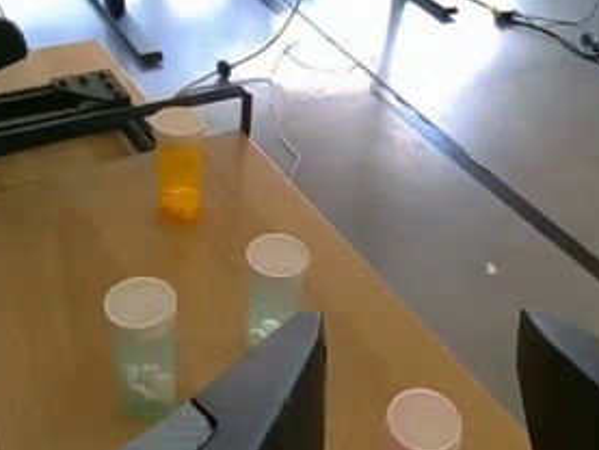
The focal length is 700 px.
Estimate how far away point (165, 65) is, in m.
2.334
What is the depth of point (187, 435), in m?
0.067
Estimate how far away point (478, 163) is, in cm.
218.0
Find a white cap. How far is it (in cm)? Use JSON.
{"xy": [143, 301], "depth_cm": 26.2}
